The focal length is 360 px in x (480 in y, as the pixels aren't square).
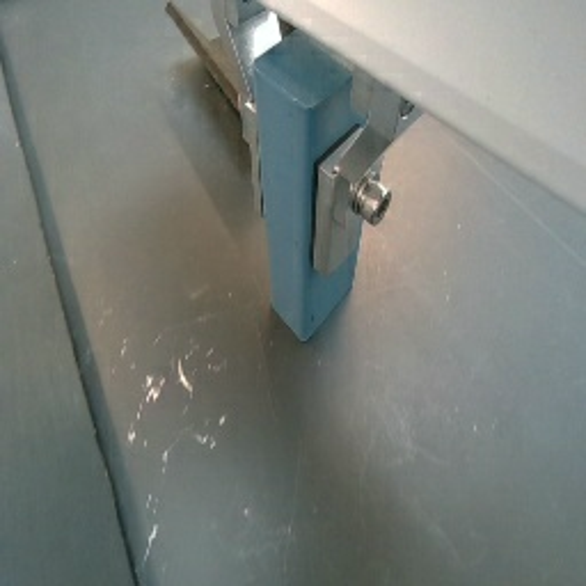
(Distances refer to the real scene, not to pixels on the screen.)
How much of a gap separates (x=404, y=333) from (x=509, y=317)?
56 millimetres

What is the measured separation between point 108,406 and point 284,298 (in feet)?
0.299

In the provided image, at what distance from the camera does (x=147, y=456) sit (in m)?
0.157

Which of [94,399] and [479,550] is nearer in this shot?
[479,550]

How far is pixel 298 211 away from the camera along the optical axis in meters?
0.128

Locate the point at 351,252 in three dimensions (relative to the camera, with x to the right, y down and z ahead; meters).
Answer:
(0.032, -0.015, 0.173)

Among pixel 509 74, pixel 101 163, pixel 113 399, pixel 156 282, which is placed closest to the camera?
pixel 509 74

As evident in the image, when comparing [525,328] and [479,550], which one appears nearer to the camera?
[479,550]

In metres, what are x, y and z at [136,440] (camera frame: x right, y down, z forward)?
(-0.067, 0.050, 0.160)

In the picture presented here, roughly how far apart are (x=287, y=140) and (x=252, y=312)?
8.8 centimetres

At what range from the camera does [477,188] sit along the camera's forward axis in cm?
22.3

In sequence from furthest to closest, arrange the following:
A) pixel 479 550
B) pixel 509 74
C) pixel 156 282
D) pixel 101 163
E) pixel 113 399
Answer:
pixel 101 163 → pixel 156 282 → pixel 113 399 → pixel 479 550 → pixel 509 74

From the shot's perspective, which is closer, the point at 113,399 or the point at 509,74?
the point at 509,74

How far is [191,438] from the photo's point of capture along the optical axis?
160 mm

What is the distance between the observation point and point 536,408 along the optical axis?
0.162 meters

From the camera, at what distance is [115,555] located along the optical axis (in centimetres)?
12.9

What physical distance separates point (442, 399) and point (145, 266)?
164 mm

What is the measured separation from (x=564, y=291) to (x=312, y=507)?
159mm

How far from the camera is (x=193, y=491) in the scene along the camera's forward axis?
0.493 ft

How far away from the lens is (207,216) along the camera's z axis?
21.7 centimetres

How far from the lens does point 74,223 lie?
21.7 centimetres

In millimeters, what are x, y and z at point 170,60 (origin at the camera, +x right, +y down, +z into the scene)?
(-95, -144, 292)

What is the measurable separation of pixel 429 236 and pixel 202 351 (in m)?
0.136
